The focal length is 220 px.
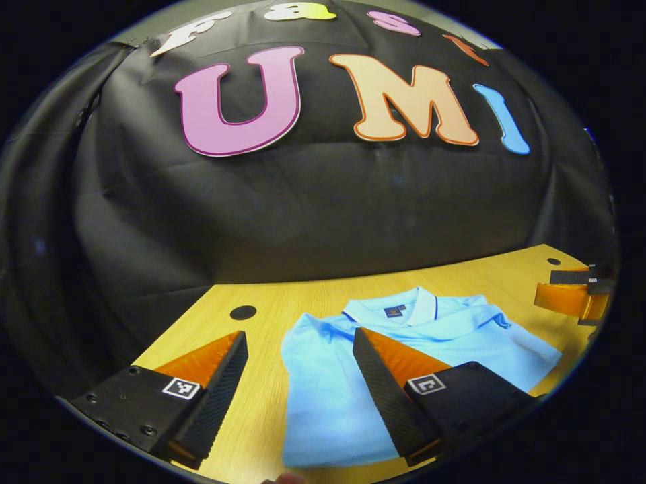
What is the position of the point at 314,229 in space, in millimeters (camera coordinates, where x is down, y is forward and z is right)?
(-28, 432, -17)

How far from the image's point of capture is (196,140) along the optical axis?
355mm

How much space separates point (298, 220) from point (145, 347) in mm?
682

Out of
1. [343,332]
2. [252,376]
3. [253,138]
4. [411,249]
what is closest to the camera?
[252,376]

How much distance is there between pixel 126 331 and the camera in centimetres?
40.7

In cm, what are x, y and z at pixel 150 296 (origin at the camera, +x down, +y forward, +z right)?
(16.5, 41.7, -45.2)

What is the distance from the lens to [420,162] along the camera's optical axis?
0.393 meters

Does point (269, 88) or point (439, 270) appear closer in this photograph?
point (269, 88)

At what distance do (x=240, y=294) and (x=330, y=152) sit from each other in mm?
387

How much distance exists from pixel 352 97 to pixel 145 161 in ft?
1.654

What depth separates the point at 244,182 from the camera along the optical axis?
0.393m

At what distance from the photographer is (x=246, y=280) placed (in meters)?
0.470

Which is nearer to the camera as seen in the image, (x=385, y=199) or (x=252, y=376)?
(x=252, y=376)

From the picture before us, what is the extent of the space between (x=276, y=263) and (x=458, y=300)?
1.248 ft

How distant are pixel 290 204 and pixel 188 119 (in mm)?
334

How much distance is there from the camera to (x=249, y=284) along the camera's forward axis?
0.482 meters

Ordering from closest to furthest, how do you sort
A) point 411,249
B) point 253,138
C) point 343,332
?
point 343,332, point 253,138, point 411,249

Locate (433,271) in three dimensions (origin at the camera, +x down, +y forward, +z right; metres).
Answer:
(0.077, 0.470, 0.268)

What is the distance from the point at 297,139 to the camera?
14.74 inches

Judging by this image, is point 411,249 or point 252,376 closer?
point 252,376

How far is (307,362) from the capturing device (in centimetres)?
23.4

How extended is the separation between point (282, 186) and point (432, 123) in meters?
0.371

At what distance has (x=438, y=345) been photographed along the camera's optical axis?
231 millimetres
